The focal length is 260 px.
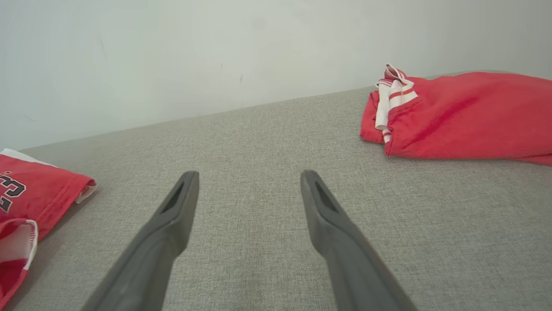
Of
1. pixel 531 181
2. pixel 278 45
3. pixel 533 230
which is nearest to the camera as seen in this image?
pixel 533 230

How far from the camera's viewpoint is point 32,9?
429mm

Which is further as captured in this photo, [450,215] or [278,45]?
[278,45]

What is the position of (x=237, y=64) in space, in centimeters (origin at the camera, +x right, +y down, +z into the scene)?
(-7.6, -17.8, 49.2)

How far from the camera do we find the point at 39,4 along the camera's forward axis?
425 millimetres

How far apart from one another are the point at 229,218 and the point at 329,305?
94 millimetres

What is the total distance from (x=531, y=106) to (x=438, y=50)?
302 mm

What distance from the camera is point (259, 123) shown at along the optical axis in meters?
0.327

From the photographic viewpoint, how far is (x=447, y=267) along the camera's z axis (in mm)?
157

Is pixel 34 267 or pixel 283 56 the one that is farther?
pixel 283 56

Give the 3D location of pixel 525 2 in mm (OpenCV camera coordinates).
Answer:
(411, -251, 421)

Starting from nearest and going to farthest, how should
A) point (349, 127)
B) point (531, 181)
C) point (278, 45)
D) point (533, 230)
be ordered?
point (533, 230) < point (531, 181) < point (349, 127) < point (278, 45)

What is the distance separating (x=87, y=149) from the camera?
1.188 ft

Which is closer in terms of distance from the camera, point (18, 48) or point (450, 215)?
point (450, 215)

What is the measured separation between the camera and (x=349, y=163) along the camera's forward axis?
0.768 ft

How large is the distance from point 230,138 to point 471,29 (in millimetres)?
461

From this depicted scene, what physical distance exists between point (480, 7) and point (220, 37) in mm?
444

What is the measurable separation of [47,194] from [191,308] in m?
0.183

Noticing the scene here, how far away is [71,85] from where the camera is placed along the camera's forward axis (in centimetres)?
52.1

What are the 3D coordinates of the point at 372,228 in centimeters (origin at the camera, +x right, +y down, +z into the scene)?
(6.6, 5.0, 18.2)

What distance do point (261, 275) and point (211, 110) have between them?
0.443 metres

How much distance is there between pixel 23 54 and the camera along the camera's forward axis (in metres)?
0.479

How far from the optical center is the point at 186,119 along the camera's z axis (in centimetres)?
39.3
